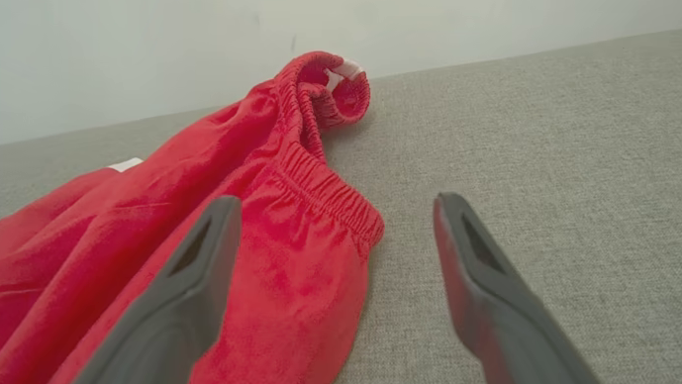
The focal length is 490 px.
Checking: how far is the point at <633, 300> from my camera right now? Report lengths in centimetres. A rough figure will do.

Roughly 18 centimetres

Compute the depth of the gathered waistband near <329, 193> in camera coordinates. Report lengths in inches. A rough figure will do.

Roughly 8 inches

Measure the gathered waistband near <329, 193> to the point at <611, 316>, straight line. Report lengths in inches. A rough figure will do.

Roughly 5 inches

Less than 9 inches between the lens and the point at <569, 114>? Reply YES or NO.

NO

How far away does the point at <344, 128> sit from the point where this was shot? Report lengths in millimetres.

Roughly 331 millimetres

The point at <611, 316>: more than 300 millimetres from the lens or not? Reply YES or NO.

NO

